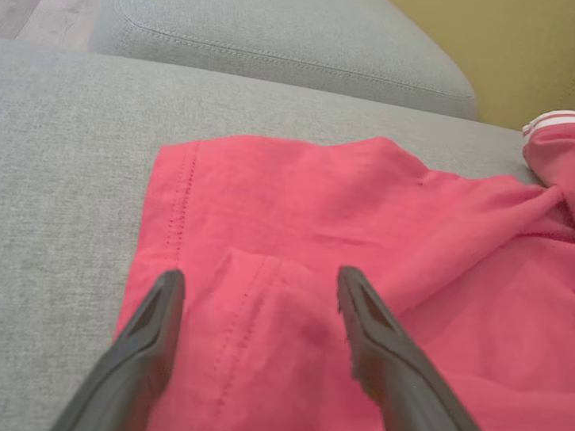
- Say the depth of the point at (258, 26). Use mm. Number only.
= 488
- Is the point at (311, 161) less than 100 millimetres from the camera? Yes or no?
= no
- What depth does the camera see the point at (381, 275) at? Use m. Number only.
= 0.168
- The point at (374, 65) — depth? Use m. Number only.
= 0.537
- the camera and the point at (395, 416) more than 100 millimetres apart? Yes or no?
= no
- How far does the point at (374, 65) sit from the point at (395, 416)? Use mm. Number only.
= 531
